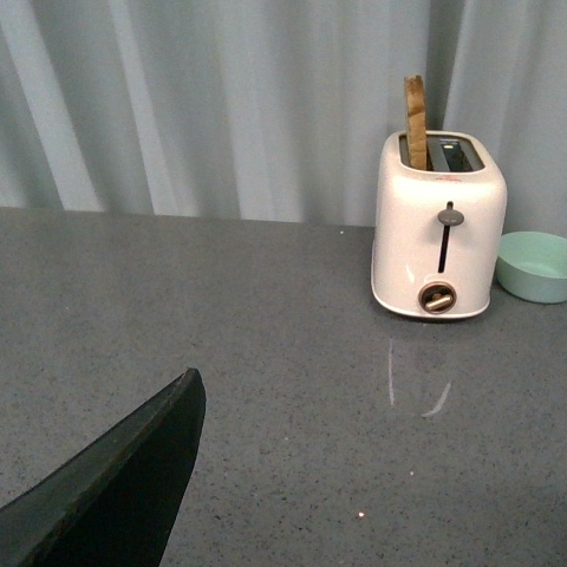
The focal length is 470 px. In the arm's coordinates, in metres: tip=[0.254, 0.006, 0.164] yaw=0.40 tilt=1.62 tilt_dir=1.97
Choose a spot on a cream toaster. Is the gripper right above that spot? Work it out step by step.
Cream toaster: pixel (438, 217)
Where the gripper would land: below the picture
Offset right in the picture: about 0.081 m
Offset up in the picture: about 0.341 m
Picture right, in the arm's axes = (cos(yaw), sin(yaw)) = (cos(0.40), sin(0.40)) = (0.921, 0.389)
Picture up, in the arm's axes = (-sin(yaw), cos(yaw)) = (-0.389, 0.921)
Move = offset right * picture right + offset up * picture up = 0.081 * (0.921, 0.389) + 0.341 * (-0.389, 0.921) = (-0.058, 0.346) m
Target = tip + move = (0.254, 0.006) + (-0.058, 0.346) = (0.196, 0.352) m
Length of the move = sqrt((-0.058)^2 + 0.346^2) = 0.351 m
Lined up (within 0.02 m)? 0.351 >= 0.02, so no
